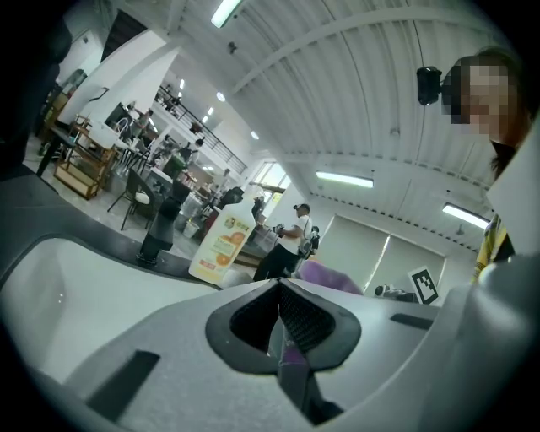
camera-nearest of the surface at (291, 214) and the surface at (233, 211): the surface at (233, 211)
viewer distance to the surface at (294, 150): 296 cm
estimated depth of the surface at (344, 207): 379 cm
